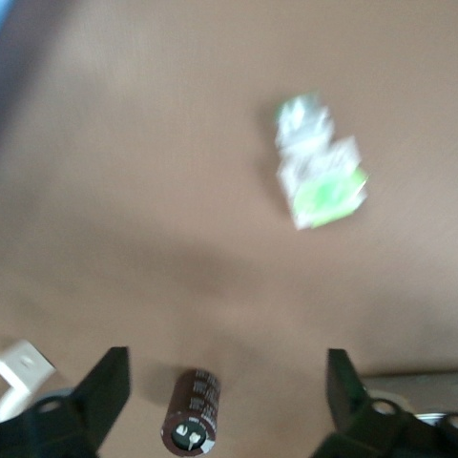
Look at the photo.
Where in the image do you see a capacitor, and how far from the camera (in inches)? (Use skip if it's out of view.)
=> (x=193, y=426), 7.7 in
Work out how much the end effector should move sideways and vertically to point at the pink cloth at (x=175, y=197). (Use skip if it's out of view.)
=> skip
